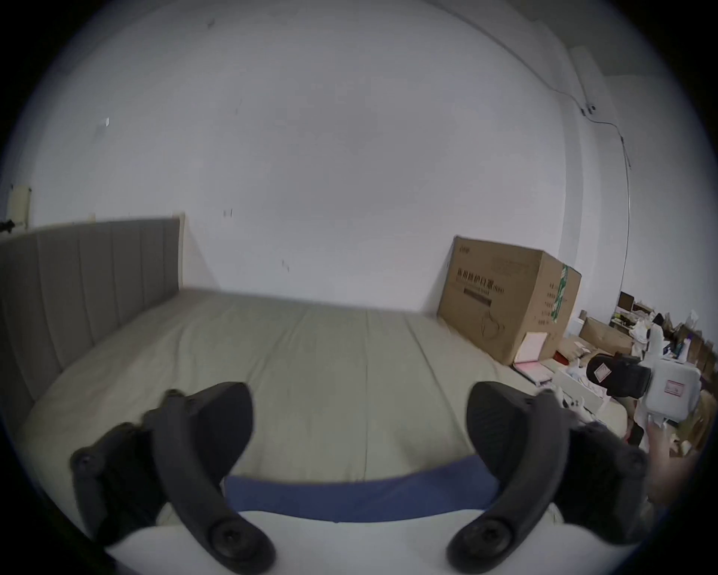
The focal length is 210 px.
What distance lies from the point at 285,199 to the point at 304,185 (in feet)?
0.366

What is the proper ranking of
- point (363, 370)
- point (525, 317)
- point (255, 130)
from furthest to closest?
point (255, 130)
point (525, 317)
point (363, 370)

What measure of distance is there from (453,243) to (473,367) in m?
0.767

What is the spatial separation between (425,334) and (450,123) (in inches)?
48.75

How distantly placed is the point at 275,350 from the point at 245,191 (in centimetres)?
76.8

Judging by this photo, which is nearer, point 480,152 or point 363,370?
point 363,370

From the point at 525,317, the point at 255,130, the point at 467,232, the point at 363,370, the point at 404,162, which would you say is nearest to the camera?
the point at 363,370

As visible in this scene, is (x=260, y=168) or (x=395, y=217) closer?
(x=260, y=168)

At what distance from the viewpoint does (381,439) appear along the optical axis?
1.167 ft

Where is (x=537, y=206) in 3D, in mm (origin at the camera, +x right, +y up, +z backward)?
(1473, 675, -1267)

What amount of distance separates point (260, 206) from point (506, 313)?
1223mm

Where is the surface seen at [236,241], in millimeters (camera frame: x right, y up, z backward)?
(-604, 231, -920)

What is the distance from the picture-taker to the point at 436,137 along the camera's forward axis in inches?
38.43

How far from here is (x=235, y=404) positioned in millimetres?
70

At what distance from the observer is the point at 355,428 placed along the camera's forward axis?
376 mm

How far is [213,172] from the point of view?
0.789 m

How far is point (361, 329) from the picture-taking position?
0.854 meters

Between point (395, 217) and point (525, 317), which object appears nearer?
point (525, 317)

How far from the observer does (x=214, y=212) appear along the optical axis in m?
0.850

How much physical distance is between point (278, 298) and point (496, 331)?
104.7cm

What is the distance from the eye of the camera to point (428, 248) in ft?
3.797

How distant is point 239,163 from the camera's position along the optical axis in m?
0.813

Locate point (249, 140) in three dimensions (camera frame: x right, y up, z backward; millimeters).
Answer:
(-537, 723, -789)
